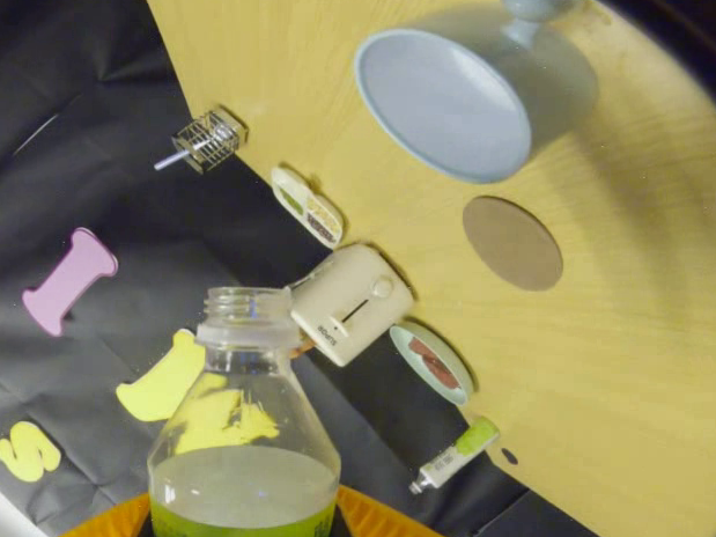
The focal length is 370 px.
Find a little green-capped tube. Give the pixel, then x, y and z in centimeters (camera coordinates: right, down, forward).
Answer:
(456,453), at (21.7, 37.7, 61.7)

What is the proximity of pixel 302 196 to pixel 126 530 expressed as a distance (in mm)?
568

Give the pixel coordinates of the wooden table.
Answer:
[650,374]

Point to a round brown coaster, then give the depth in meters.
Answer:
(511,243), 0.302 meters

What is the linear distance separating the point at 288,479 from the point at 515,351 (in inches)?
16.68

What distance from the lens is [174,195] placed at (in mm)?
726

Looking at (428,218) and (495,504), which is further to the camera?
(495,504)

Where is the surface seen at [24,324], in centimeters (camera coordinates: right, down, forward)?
(-79.7, 12.4, 63.1)

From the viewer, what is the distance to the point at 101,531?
0.063 metres

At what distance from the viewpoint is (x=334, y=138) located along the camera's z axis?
1.326ft

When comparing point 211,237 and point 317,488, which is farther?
point 211,237

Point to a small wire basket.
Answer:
[208, 140]

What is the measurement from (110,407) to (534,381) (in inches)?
34.47

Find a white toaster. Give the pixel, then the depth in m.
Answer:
[349, 302], 0.504 m

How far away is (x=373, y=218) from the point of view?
52.0 centimetres

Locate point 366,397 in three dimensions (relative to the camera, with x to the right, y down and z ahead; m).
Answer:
(0.030, 0.323, 0.791)

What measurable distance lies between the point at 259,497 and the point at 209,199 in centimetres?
76.3

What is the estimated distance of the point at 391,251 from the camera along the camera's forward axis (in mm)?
557

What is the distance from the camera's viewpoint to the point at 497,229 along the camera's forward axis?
305 millimetres

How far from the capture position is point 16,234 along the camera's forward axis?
631 mm

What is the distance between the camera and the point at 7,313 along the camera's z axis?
618mm

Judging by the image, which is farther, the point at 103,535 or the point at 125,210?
the point at 125,210

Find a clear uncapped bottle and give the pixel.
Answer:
(243, 490)
